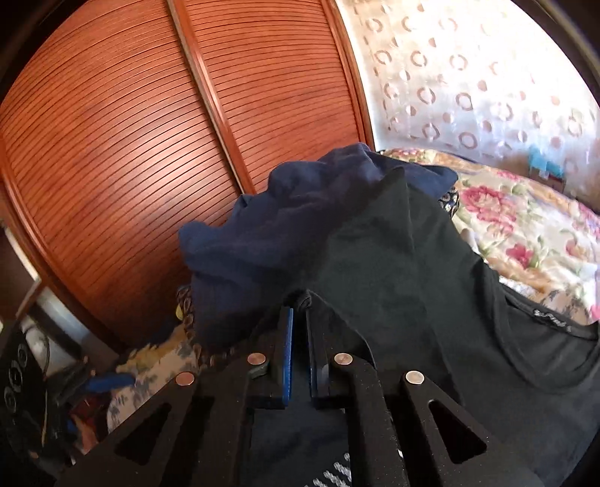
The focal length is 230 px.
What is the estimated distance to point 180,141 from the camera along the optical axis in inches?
22.68

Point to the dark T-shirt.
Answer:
(413, 270)

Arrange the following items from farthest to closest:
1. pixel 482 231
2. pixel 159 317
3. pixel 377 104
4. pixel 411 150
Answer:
pixel 377 104 > pixel 411 150 > pixel 159 317 > pixel 482 231

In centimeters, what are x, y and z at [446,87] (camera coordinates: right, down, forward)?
(101.7, -116.0, 105.4)

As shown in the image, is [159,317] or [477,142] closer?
[159,317]

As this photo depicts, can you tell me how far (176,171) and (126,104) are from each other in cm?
28.2

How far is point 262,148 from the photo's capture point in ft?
2.406

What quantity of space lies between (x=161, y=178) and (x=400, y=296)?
68.7cm

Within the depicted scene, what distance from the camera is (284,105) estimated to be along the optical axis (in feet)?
2.354

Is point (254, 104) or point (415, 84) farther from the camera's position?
point (415, 84)

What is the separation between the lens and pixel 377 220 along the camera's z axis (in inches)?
7.77

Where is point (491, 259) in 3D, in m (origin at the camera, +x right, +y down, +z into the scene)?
(0.517, 0.013, 0.475)

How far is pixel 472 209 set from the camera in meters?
0.642

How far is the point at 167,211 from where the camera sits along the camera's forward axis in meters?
0.628

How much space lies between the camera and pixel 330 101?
2.732 feet

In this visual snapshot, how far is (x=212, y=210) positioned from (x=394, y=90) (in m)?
1.660

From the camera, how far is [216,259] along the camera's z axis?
0.712 feet

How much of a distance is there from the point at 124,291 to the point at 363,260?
75.4 cm
